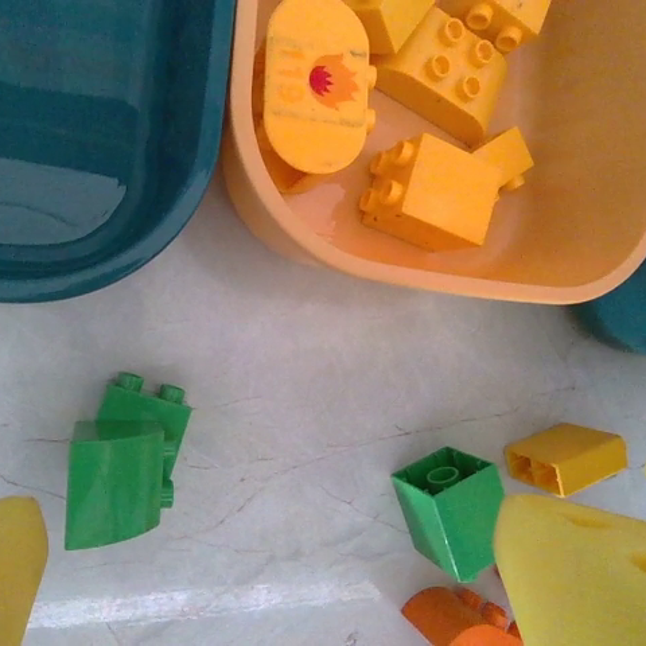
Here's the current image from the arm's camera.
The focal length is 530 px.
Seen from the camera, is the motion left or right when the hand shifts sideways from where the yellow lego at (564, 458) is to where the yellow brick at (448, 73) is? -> left
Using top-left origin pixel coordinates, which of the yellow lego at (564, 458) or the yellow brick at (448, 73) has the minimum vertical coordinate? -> the yellow brick
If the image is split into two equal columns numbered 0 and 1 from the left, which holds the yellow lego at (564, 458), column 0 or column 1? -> column 1
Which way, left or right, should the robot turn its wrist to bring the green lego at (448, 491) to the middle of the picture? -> right
